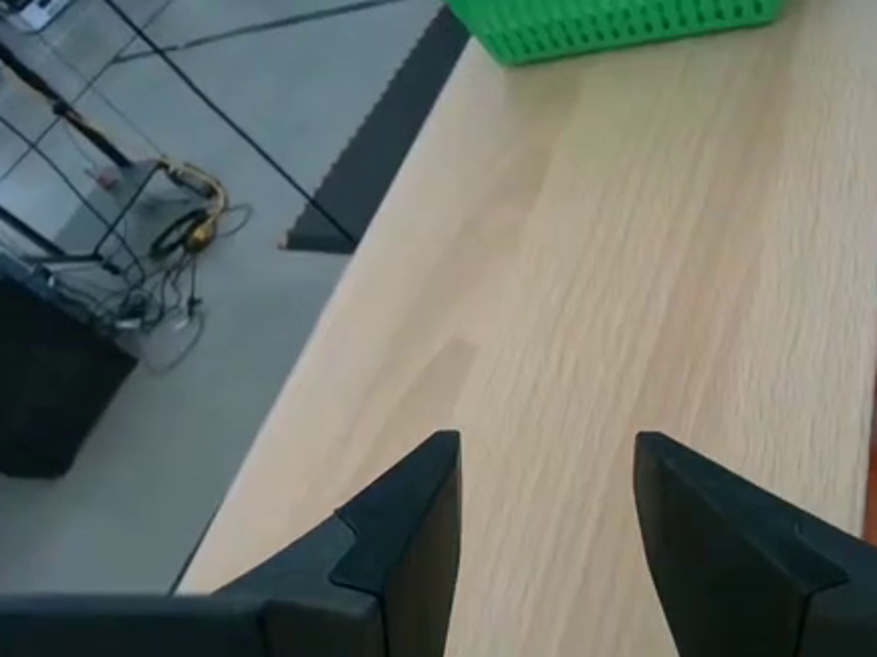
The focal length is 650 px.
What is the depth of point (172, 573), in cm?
168.5
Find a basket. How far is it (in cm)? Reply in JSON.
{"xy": [533, 23], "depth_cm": 28.0}
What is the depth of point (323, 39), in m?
3.175
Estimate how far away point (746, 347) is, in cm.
17.7
